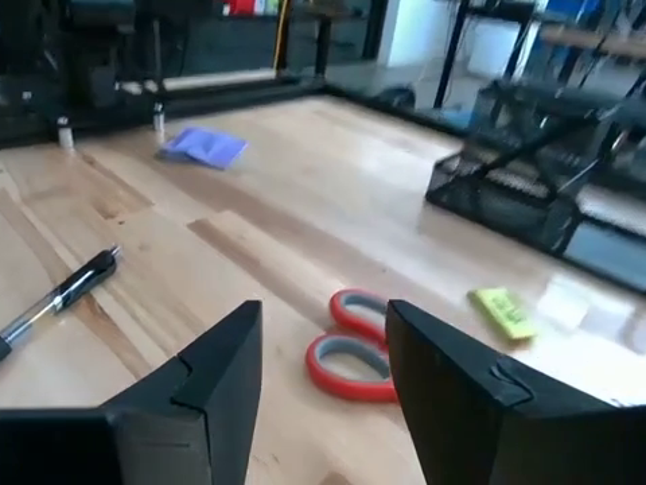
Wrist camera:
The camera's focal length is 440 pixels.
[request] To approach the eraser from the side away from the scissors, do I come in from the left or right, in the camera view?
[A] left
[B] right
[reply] B
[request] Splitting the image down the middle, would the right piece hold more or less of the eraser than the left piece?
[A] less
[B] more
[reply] B
